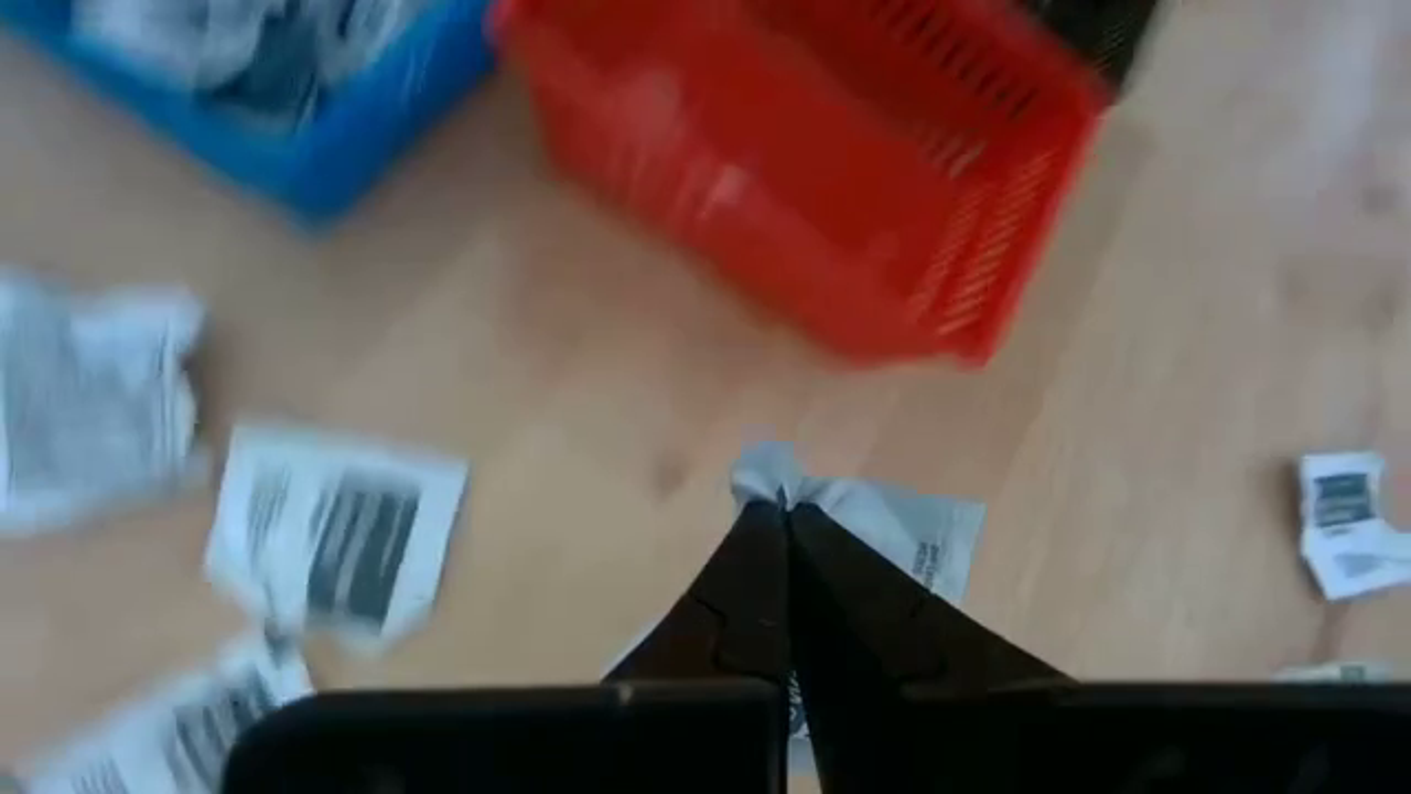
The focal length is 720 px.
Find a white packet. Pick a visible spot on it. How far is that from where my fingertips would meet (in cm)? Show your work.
Where the fingertips would meet: at (777, 528), depth: about 11.0 cm
White packet: at (336, 510), depth: about 17.9 cm
Forward = object depth - fingertip depth = 17.9 - 11.0 = 6.9 cm
Right of the fingertips: about -10.4 cm
Down from the fingertips: about 0.8 cm
Straight-line distance = sqrt(forward^2 + right^2 + down^2) = sqrt(6.9^2 + (-10.4)^2 + 0.8^2) = 12.5 cm
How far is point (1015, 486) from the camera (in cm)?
24.1
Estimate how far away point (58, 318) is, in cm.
16.2
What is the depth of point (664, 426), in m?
0.212
